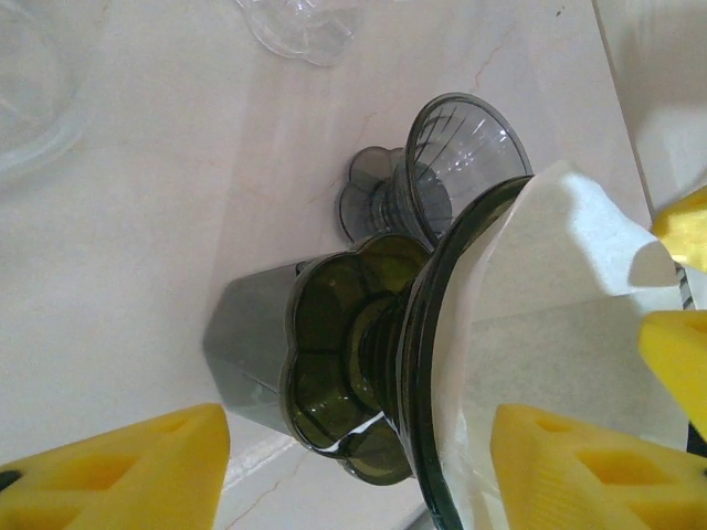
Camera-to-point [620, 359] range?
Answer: 12.0 cm
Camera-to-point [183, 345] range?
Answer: 22.3 cm
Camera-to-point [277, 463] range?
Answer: 24.3 cm
